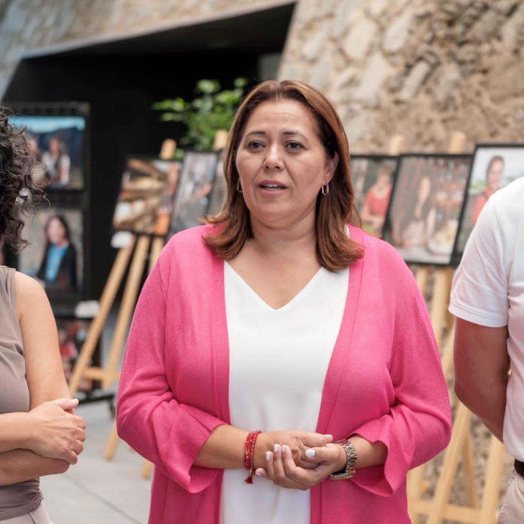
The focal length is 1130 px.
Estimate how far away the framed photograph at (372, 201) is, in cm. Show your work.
Endpoints: (385, 155), (376, 236)
Real span ≈ 33.6 cm
Apparent span = √((385 − 376)² + (236 − 155)²) = 81 px
Distance = focal length × real span / apparent span = 1130 × 33.6 / 81 = 468.7 cm
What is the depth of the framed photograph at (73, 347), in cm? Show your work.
Endpoints: (67, 318), (67, 380)
Real span ≈ 38.0 cm
Apparent span = 380 − 318 = 62 px
Distance = focal length × real span / apparent span = 1130 × 38.0 / 62 = 692.6 cm
